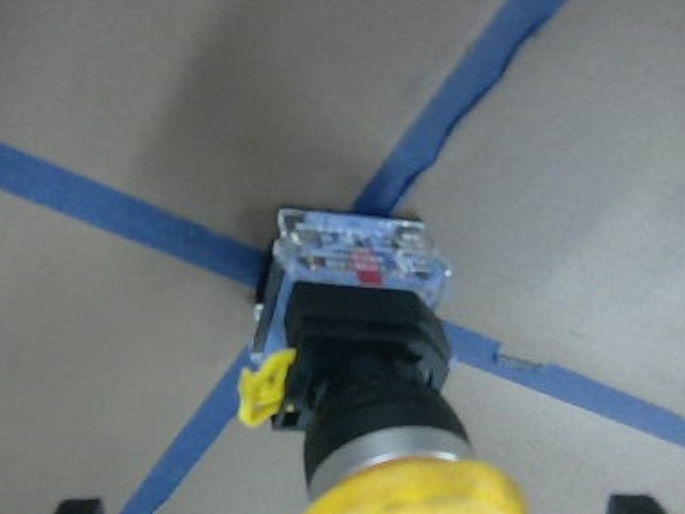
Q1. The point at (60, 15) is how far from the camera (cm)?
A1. 14.7 centimeters.

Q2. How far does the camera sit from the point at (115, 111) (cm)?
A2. 16.0 centimeters.

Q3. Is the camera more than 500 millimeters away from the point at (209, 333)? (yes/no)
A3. No.

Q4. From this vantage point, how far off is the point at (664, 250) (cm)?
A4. 20.6 centimeters.

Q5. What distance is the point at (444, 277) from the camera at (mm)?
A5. 174 millimeters.

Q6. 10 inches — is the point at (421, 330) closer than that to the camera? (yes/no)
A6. Yes.

